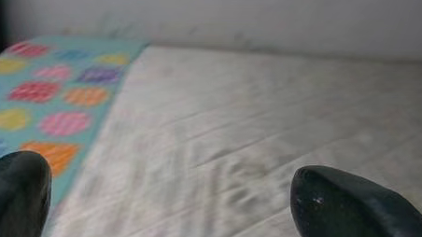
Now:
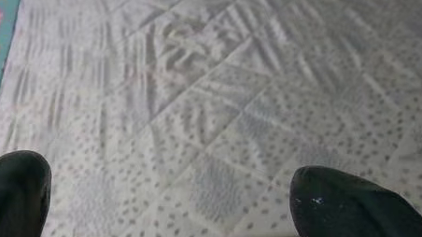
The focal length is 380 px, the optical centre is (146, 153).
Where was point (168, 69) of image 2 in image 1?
[228, 206]
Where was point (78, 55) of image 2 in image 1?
[148, 173]
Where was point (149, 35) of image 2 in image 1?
[216, 170]
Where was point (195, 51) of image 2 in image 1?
[257, 195]
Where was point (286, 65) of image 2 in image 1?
hidden
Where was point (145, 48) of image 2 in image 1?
[210, 181]
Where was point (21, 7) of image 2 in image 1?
[107, 119]
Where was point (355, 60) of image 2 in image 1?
out of view
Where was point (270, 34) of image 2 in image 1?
hidden
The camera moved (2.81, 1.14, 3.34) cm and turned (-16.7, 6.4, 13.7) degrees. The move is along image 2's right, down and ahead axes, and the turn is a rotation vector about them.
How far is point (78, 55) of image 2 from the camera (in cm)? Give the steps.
In image 1: (148, 173)
Lens distortion: small
Without the rotation = (148, 173) rotated by (16.7, -6.4, -13.7) degrees = (96, 65)
Disparity in x = 96 - 78 = 18 px
Pixels from centre = 96 - 146 = -50 px
Depth = (focal length × move right - pixels from centre × move ahead) / disparity = (380 × 2.81 - (-50) × 3.34) / 18 = (1067.8 - (-167)) / 18 = 1234.8 / 18 = 68.6 cm
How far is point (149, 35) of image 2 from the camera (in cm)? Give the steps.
In image 1: (216, 170)
Lens distortion: small
Without the rotation = (216, 170) rotated by (16.7, -6.4, -13.7) degrees = (163, 46)
Disparity in x = 163 - 149 = 14 px
Pixels from centre = 163 - 146 = 17 px
Depth = (focal length × move right - pixels from centre × move ahead) / disparity = (380 × 2.81 - 17 × 3.34) / 14 = (1067.8 - 56.78) / 14 = 1011.02 / 14 = 72.2 cm
